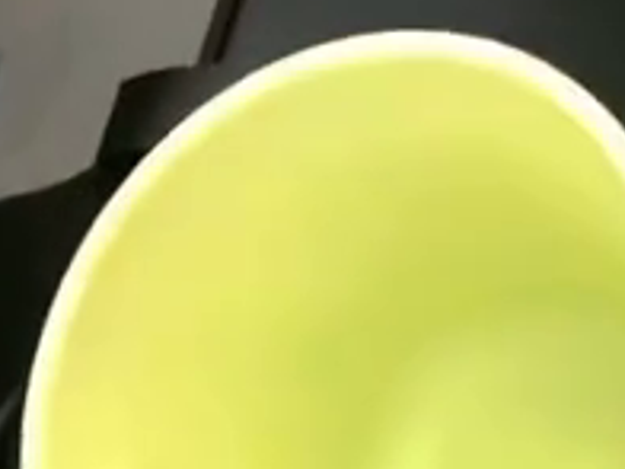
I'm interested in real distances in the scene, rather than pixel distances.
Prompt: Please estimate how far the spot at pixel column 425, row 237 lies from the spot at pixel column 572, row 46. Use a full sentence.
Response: A straight line from the spot at pixel column 425, row 237 to the spot at pixel column 572, row 46 would be 0.108 m long.

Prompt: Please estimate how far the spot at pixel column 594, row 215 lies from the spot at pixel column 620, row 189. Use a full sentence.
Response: A straight line from the spot at pixel column 594, row 215 to the spot at pixel column 620, row 189 would be 0.018 m long.

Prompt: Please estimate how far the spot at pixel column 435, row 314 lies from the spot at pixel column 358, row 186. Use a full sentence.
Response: A straight line from the spot at pixel column 435, row 314 to the spot at pixel column 358, row 186 would be 0.027 m long.

